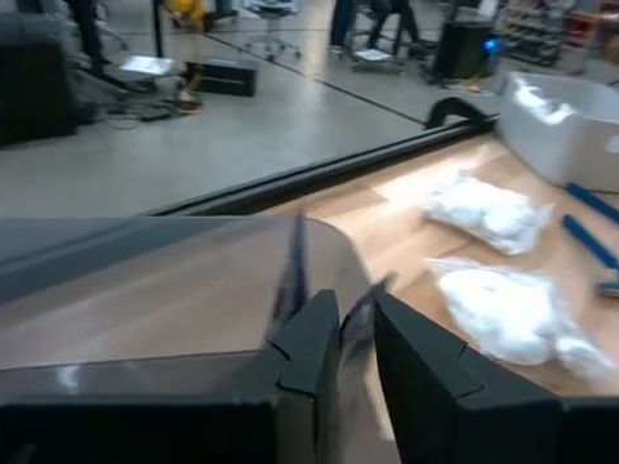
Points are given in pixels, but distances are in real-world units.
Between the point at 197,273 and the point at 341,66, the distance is 4.42m.
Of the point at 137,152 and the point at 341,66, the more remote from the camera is the point at 341,66.
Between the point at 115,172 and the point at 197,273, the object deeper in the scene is the point at 115,172.
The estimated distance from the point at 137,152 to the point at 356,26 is 3.39m.
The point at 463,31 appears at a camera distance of 4.01m.
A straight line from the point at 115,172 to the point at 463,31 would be 3.54m long.
